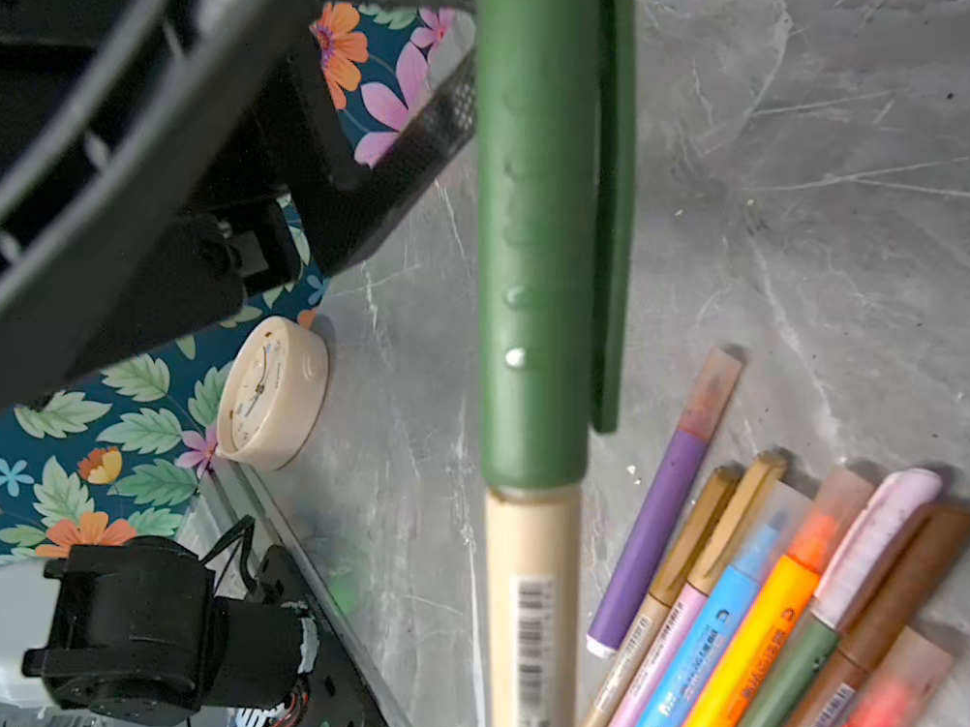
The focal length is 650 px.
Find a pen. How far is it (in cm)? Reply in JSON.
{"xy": [721, 370], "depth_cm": 28.3}
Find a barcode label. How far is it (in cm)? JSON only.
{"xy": [844, 693], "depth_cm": 21.6}
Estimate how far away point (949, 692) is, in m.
0.204
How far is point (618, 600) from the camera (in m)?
0.279
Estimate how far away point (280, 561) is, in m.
0.499
